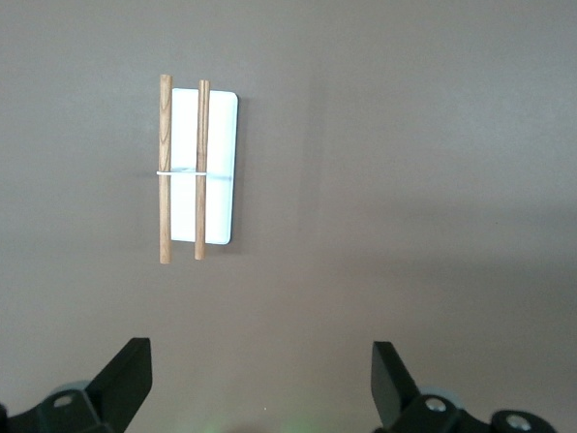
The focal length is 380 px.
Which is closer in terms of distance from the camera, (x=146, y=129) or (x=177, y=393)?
(x=146, y=129)

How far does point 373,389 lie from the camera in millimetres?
148

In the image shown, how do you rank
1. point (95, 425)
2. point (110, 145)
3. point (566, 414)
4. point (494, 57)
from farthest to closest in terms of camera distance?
point (566, 414) > point (110, 145) > point (494, 57) > point (95, 425)

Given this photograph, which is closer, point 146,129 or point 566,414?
point 146,129

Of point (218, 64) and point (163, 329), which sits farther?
point (163, 329)

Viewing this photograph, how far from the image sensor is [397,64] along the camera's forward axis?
56.3cm

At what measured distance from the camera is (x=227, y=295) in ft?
2.093

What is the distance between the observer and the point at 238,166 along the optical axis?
600mm

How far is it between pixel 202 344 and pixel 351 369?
265 millimetres

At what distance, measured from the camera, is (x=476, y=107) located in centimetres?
56.8

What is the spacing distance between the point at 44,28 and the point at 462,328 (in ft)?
2.714

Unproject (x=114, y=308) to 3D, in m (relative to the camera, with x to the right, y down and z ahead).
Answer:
(-0.305, 0.162, 0.651)

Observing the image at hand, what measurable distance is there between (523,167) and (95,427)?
652mm

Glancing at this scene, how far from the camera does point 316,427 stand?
0.672 meters

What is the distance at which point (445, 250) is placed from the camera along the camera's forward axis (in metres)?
0.607

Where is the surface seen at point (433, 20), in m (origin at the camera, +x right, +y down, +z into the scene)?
(0.212, -0.287, 0.550)

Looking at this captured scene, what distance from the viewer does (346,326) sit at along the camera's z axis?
637mm

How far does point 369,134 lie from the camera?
22.91 inches

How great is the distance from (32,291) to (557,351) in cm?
91.0

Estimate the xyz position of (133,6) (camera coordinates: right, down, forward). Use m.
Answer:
(-0.236, -0.319, 0.566)

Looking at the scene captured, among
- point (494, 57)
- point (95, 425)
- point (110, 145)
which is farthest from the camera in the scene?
point (110, 145)

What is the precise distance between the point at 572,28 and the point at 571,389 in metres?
0.578

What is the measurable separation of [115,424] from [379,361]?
0.307 ft
